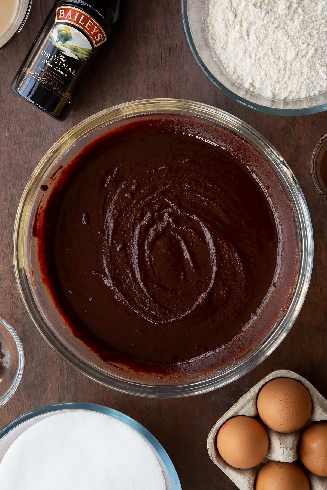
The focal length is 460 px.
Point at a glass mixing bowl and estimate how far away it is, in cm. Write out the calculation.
Pixel: (50, 312)
Edges: (77, 368), (234, 116)
Span in pixels = √((234 − 77)² + (368 − 116)²) = 297 px
True span ≈ 24.2 cm
Distance from the camera = focal length × true span ÷ span in pixels = 460 × 24.2 ÷ 297 = 37.5 cm
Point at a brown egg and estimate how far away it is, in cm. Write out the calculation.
Pixel: (284, 404)
Edges: (265, 384), (303, 425)
Span in pixels = √((303 − 265)² + (425 − 384)²) = 56 px
True span ≈ 4.3 cm
Distance from the camera = focal length × true span ÷ span in pixels = 460 × 4.3 ÷ 56 = 35.3 cm
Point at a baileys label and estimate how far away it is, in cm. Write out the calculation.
Pixel: (64, 50)
Edges: (45, 86), (85, 12)
Span in pixels = √((85 − 45)² + (86 − 12)²) = 84 px
True span ≈ 6.5 cm
Distance from the camera = focal length × true span ÷ span in pixels = 460 × 6.5 ÷ 84 = 35.6 cm
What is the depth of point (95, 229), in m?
0.372
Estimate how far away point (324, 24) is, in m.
0.340
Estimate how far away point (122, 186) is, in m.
0.368
